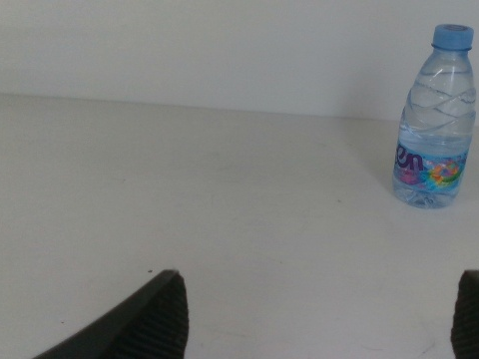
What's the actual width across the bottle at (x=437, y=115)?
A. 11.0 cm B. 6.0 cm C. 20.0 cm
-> B
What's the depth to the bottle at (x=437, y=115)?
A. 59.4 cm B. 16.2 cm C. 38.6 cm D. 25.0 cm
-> C
